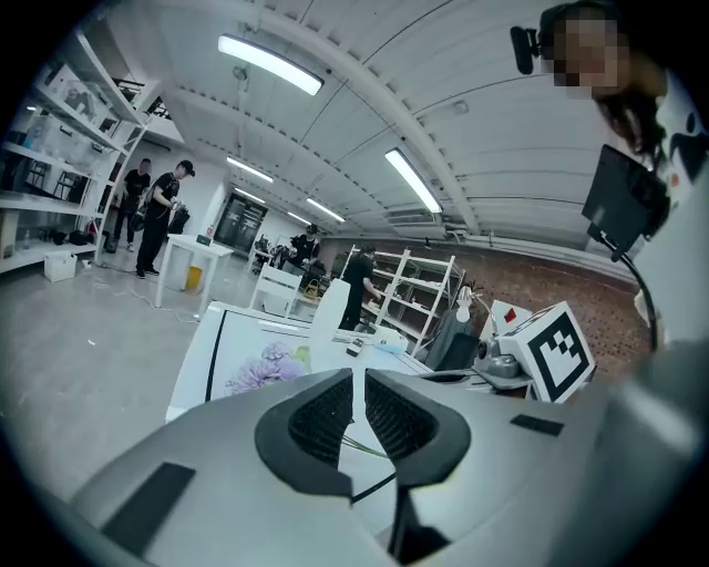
[request] Estimate the true distance between the bloom at [271, 363] and the spot at pixel [513, 284]. Reply in plain English. (Use "skip" if it's out of view.)
[reply] The segment joining the bloom at [271, 363] and the spot at pixel [513, 284] has a length of 10.7 ft.
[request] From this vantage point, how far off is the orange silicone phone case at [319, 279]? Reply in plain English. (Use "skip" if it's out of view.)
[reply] skip
[request] Depth to the spot at pixel [254, 234], please. Reply in plain English.
[reply] From where the picture was taken, the spot at pixel [254, 234] is about 15.4 ft away.
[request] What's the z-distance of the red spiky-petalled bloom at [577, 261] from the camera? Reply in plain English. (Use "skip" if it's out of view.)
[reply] skip
